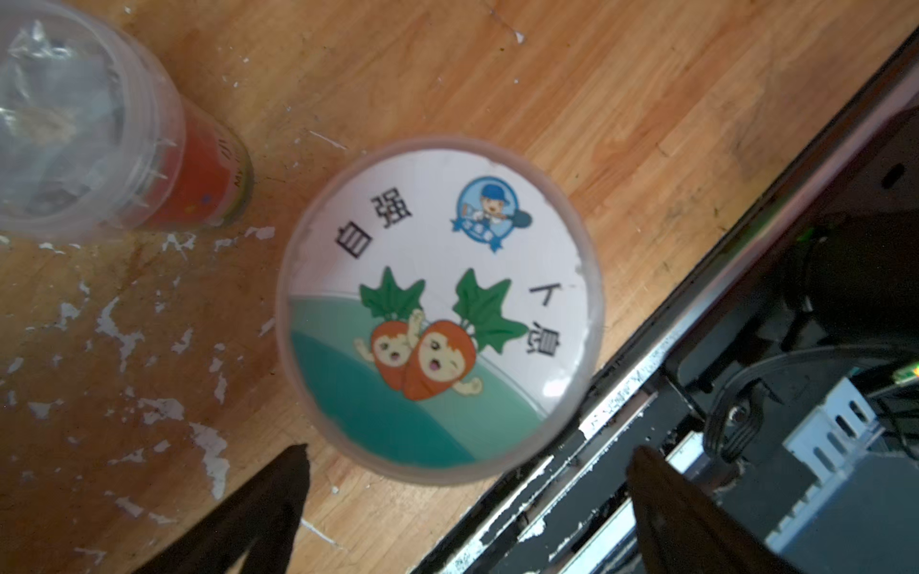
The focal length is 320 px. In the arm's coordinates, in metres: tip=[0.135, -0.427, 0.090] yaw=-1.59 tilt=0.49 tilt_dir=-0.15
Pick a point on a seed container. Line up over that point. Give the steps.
Seed container: at (440, 310)
Spot straight below the gripper: (465, 459)
Error right in the picture ≈ -0.008 m
Error up in the picture ≈ 0.043 m
Picture right, in the arm's axes = (cos(yaw), sin(yaw)) = (cos(-1.59), sin(-1.59)) = (-0.019, -1.000)
Picture up, in the arm's axes = (-sin(yaw), cos(yaw)) = (1.000, -0.019)
Move = error right × picture right + error up × picture up = -0.008 × (-0.019, -1.000) + 0.043 × (1.000, -0.019) = (0.043, 0.007) m
Goal = tip + move = (0.135, -0.427) + (0.043, 0.007) = (0.178, -0.420) m
Distance to move = √(0.043² + 0.007²) = 0.044 m
Lined up before moving (within 0.02 m)? 0.044 ≥ 0.02, so no
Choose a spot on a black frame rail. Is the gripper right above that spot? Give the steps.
Black frame rail: at (721, 308)
Spot straight below the gripper: (465, 459)
Error right in the picture ≈ 0.141 m
Error up in the picture ≈ 0.036 m
Picture right, in the arm's axes = (cos(yaw), sin(yaw)) = (cos(-1.59), sin(-1.59)) = (-0.019, -1.000)
Picture up, in the arm's axes = (-sin(yaw), cos(yaw)) = (1.000, -0.019)
Move = error right × picture right + error up × picture up = 0.141 × (-0.019, -1.000) + 0.036 × (1.000, -0.019) = (0.033, -0.142) m
Goal = tip + move = (0.135, -0.427) + (0.033, -0.142) = (0.168, -0.569) m
Distance to move = √(0.033² + (-0.142)²) = 0.146 m
Lined up (within 0.02 m)? 0.146 ≥ 0.02, so no
